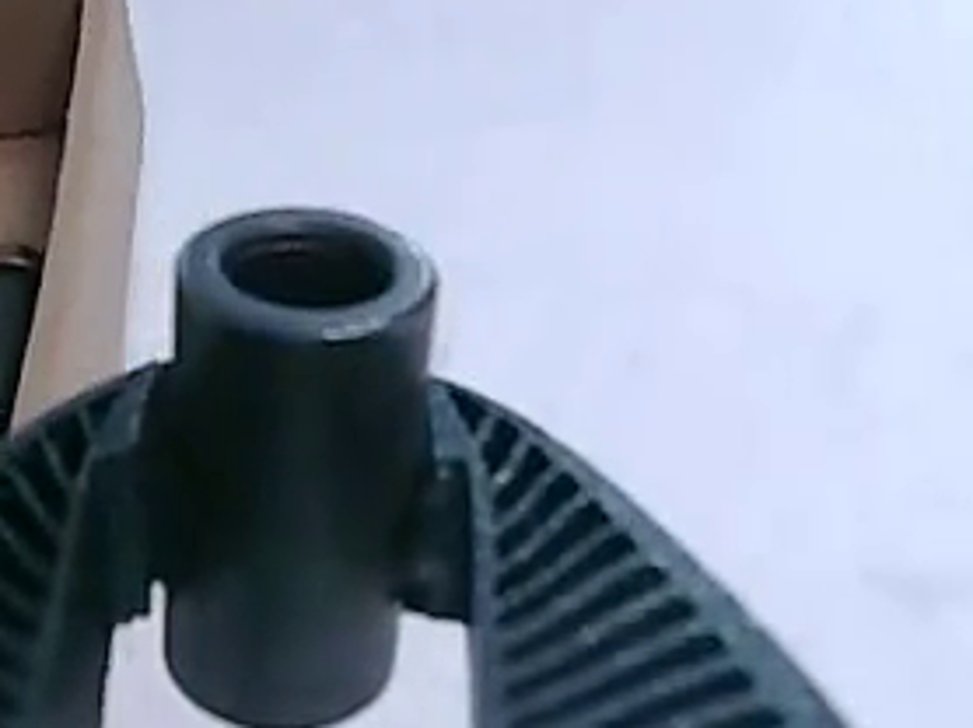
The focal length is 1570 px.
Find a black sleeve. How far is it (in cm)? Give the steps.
Pixel: (299, 351)
Edge pixels: (144, 467), (427, 473)
Size in the image = sqrt((427 - 144)**2 + (473 - 467)**2) = 283 px
Physical size ~ 2.2 cm
Depth = focal length * physical size / size in the image = 1570 * 2.2 / 283 = 12.2 cm
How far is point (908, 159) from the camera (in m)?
0.30
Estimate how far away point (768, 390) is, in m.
0.26
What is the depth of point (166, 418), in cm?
12.2
